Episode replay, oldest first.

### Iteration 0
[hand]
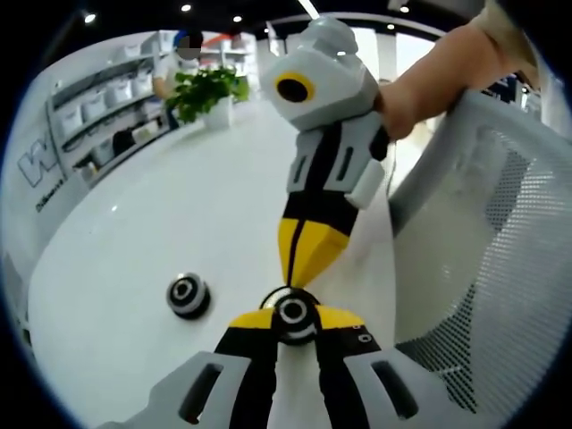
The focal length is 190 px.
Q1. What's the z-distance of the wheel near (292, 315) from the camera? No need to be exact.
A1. 121mm

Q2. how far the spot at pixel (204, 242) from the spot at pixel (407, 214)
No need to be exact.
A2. 260mm


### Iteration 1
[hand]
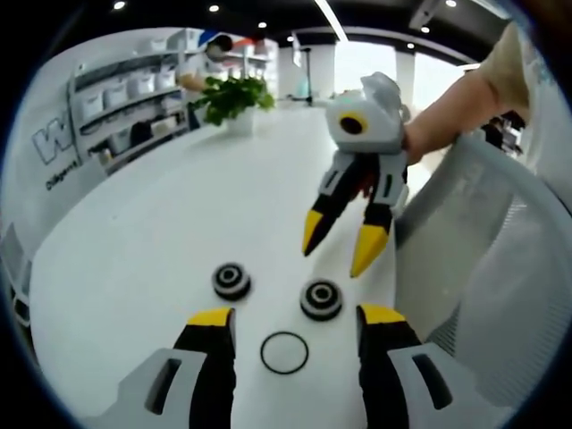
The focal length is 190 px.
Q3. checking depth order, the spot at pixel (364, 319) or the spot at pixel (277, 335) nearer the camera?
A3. the spot at pixel (364, 319)

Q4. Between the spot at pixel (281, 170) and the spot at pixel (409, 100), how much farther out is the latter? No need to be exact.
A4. 3133mm

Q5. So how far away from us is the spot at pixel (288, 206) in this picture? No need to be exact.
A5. 320mm

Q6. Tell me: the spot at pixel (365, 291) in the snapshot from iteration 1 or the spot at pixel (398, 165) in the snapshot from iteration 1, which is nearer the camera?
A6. the spot at pixel (398, 165) in the snapshot from iteration 1

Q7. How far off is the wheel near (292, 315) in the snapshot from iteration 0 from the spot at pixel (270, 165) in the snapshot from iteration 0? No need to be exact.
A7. 279mm

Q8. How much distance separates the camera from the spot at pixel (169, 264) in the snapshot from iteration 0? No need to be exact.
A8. 187mm

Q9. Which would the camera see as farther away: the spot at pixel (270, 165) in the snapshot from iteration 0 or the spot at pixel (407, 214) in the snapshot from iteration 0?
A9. the spot at pixel (270, 165) in the snapshot from iteration 0

